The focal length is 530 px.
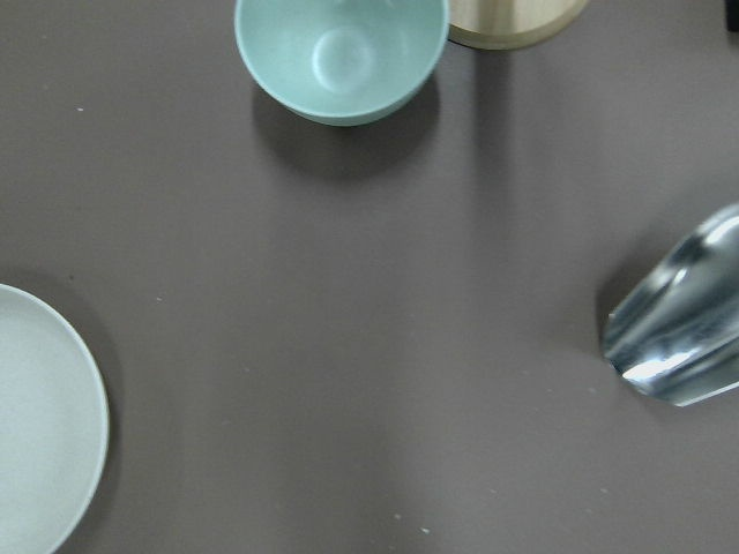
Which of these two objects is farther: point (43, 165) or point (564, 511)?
point (43, 165)

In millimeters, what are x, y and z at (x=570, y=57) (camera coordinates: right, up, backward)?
(140, 153, -373)

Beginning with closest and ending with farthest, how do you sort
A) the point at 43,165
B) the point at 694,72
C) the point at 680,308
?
the point at 680,308 → the point at 694,72 → the point at 43,165

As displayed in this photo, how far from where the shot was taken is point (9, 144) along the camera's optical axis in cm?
40.0

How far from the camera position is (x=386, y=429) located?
1.161 ft

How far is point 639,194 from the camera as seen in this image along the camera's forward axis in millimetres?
358

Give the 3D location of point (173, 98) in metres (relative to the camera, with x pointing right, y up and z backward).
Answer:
(-0.145, 0.130, -0.393)

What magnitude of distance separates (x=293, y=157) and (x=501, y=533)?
0.945ft

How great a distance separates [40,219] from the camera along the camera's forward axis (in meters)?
0.39

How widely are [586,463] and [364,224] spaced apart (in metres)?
0.21

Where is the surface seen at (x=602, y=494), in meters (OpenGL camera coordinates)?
(0.147, -0.139, -0.339)

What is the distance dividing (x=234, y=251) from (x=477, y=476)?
8.78 inches

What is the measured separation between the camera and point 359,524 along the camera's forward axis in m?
0.35

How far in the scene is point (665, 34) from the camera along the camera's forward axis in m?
0.37

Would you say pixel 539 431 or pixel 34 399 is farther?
pixel 34 399

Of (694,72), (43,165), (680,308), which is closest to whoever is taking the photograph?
(680,308)

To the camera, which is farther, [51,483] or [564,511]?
[51,483]

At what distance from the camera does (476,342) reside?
1.167 ft

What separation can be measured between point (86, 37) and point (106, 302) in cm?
20.4

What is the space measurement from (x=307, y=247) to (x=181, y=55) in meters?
0.17

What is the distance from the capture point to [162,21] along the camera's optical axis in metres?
0.40

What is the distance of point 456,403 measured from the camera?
0.35 m

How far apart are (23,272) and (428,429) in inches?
12.22
